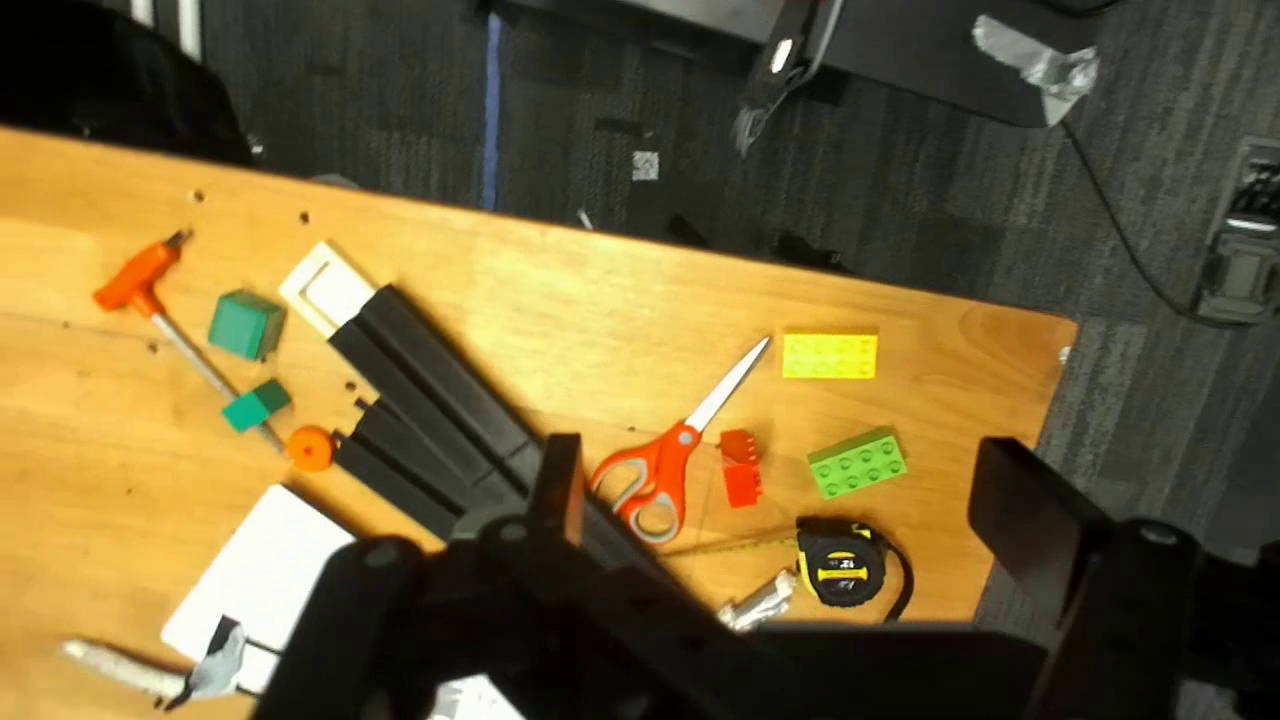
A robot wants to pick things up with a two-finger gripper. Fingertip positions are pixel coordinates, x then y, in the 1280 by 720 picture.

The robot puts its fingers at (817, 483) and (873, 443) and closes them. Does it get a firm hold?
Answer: No

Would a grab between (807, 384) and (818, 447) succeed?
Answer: No

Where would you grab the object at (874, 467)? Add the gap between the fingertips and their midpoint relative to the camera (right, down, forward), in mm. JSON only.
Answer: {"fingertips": [[842, 429], [866, 489]], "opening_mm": 53, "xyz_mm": [158, 73, 550]}

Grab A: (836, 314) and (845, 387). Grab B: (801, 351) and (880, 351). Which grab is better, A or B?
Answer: A

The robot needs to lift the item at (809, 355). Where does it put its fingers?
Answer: [[824, 384], [828, 317]]

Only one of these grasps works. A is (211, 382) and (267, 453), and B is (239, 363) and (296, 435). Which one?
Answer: B

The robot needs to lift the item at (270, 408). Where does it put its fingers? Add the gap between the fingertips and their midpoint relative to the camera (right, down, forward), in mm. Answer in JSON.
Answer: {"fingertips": [[250, 375], [285, 423]], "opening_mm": 44, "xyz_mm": [-290, 28, 567]}

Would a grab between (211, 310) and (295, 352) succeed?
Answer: Yes

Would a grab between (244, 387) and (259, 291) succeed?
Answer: No

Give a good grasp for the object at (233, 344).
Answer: [[242, 368], [268, 271]]

